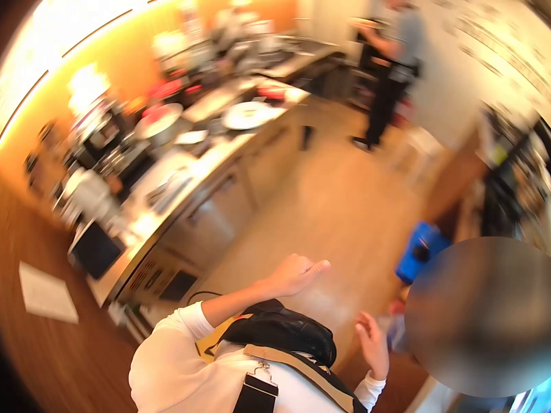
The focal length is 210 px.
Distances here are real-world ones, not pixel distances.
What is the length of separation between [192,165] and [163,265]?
0.490m

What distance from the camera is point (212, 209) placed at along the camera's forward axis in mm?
1038

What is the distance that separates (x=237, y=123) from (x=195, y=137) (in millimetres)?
208

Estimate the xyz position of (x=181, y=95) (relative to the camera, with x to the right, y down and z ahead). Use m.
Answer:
(-0.540, -0.612, 0.987)

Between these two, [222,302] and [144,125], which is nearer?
[222,302]

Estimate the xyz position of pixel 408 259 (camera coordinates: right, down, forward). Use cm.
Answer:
(81.8, 34.0, 110.4)

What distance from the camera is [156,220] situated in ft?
2.438

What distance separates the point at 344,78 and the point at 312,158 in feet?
3.368

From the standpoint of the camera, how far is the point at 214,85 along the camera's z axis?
106.5 centimetres

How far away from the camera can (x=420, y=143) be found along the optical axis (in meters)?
1.329

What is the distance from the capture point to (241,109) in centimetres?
97.3

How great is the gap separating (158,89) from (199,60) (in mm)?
282

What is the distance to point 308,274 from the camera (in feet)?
1.178

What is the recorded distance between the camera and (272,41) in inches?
50.42

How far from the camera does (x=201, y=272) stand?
4.223ft

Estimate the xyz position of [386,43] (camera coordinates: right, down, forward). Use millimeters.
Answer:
(667, -1041, 901)

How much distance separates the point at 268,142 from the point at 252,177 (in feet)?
0.707

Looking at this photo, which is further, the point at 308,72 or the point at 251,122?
the point at 308,72

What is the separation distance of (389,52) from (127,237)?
1.722 metres

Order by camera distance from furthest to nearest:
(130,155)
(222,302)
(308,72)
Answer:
(308,72), (130,155), (222,302)

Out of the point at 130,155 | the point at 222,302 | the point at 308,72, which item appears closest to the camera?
the point at 222,302

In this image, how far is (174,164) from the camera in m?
0.882

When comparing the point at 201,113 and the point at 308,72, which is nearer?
the point at 201,113
